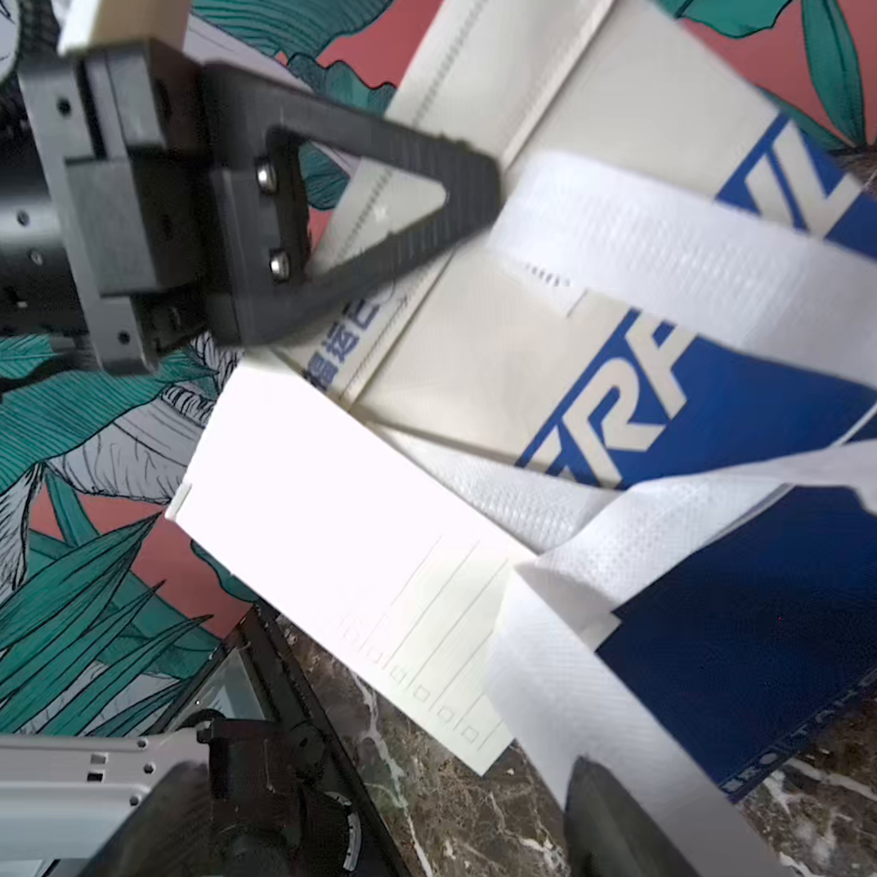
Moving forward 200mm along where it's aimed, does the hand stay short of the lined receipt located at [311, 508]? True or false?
false
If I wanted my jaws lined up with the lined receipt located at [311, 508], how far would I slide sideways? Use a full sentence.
For the fingers to line up with the lined receipt located at [311, 508], the hand should shift 26mm to the left.
